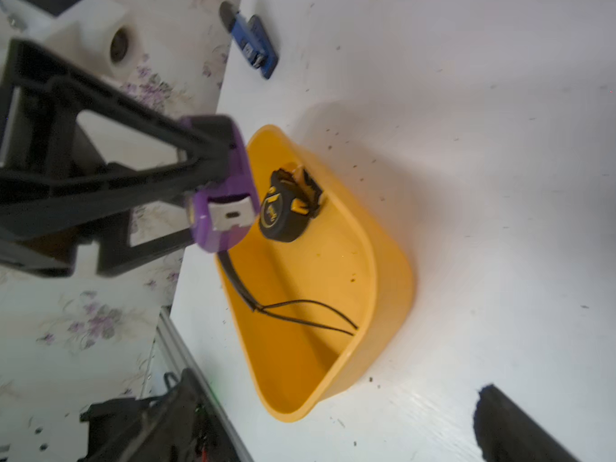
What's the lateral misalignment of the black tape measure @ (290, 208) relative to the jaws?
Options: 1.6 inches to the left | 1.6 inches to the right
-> 1.6 inches to the left
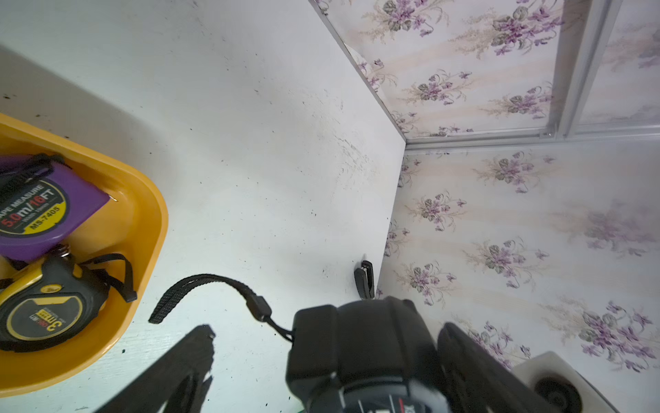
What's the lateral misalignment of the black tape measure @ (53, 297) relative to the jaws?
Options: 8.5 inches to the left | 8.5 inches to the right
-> 8.5 inches to the left
